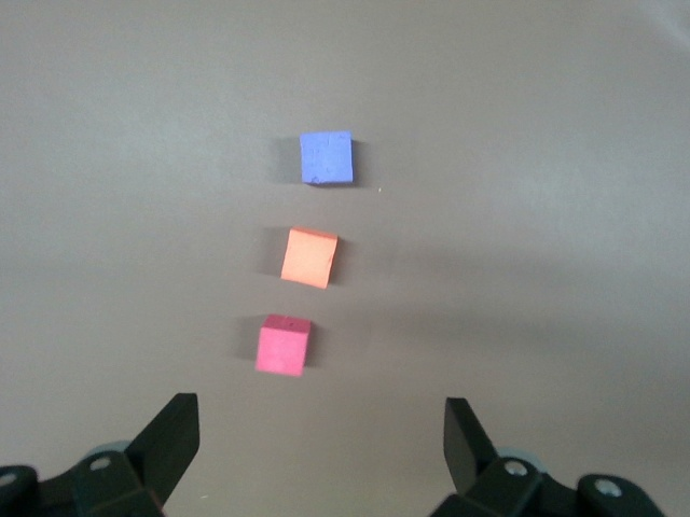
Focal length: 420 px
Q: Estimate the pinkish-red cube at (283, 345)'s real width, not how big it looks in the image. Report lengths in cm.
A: Somewhere near 6.4cm.
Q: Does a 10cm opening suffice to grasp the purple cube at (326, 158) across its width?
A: Yep.
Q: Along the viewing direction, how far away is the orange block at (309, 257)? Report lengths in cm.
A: I'd say 52.8cm.
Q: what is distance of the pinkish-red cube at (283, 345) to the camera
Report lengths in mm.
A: It's about 540mm away.
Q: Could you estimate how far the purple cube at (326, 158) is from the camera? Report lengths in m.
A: About 0.505m from the camera.
